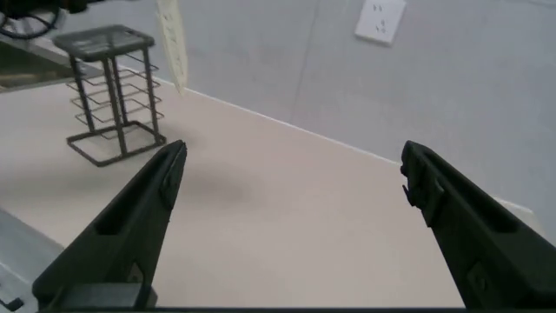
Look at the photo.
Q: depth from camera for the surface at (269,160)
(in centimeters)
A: 58.3
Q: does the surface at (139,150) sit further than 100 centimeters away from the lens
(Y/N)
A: N.
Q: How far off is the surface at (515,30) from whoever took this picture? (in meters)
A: 0.543
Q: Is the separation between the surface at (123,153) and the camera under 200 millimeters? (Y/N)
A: N.
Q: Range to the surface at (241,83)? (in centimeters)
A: 82.7
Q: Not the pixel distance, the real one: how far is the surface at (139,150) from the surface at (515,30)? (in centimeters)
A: 76.0
